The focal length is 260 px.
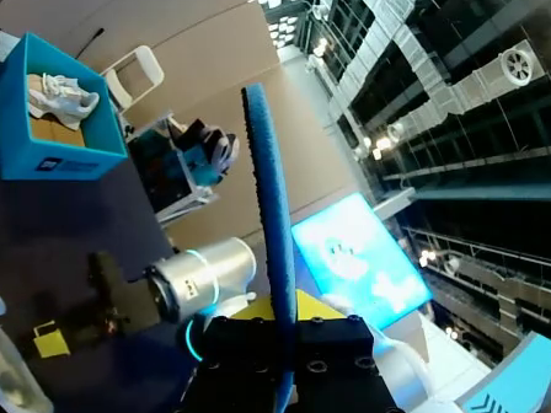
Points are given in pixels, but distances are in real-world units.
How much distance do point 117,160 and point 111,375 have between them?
54.5 centimetres

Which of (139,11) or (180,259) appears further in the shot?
(139,11)

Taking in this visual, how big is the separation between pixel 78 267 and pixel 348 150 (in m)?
7.234

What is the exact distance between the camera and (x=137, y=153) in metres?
1.985

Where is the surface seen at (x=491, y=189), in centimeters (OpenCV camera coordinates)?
(363.0, -22.4, 328.5)

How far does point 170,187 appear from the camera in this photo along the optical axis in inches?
76.67

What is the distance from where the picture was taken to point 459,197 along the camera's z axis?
4059 mm

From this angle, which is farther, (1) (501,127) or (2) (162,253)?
(1) (501,127)

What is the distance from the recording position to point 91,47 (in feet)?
4.802

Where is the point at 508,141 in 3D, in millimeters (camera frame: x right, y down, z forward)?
(3658, -965, 2778)

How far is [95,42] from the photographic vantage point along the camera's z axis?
56.66 inches

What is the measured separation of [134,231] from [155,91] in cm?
205.5

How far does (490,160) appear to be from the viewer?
11.016ft

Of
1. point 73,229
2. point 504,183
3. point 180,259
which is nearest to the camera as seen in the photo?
point 180,259

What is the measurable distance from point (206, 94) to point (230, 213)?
1277 millimetres

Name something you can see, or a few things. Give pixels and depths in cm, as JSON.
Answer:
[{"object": "insole", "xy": [271, 223], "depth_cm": 7.8}]

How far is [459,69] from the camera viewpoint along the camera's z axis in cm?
289.5

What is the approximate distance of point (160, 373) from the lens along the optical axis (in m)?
0.525
